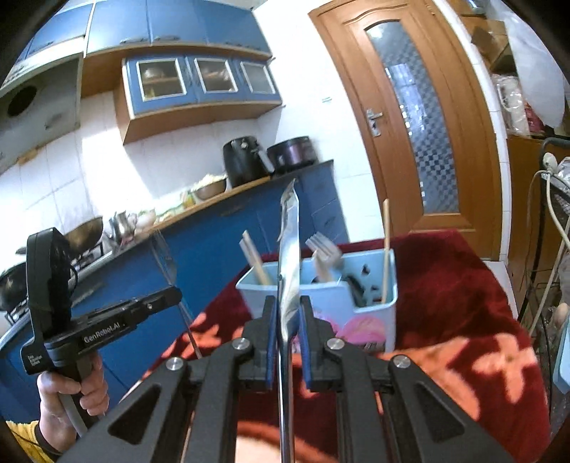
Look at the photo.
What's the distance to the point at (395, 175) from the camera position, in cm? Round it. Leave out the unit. 120
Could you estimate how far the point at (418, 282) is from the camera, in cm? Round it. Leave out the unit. 31
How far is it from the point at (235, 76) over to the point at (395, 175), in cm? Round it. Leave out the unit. 120
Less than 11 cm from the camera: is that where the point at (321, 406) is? No.
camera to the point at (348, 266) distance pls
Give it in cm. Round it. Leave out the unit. 26
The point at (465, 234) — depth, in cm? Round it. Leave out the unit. 103
